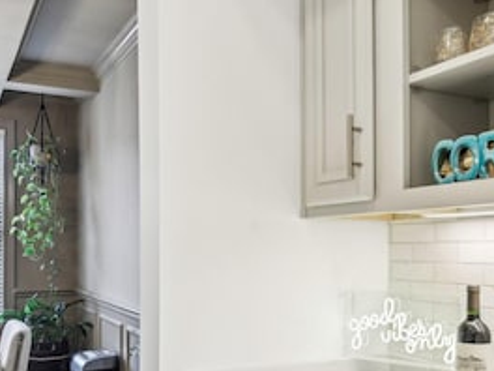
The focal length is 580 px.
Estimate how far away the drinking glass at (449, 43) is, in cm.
134.1
